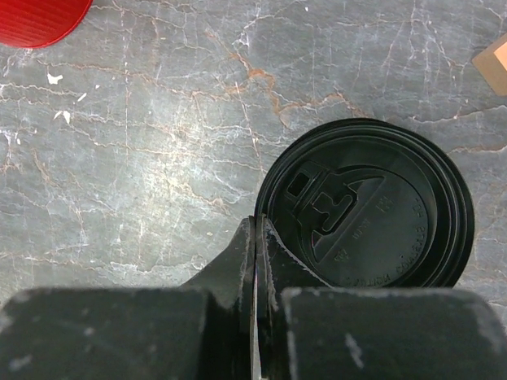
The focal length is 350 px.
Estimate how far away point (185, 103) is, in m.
0.219
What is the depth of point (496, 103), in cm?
19.3
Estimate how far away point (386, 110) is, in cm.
20.2
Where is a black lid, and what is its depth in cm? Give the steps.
Pixel: (364, 200)
Edges: (257, 203), (471, 203)
Size in pixels = 471 - 257 = 214 px
Physical size ~ 9.4 cm
Depth = focal length * physical size / size in pixels = 350 * 9.4 / 214 = 15.4 cm
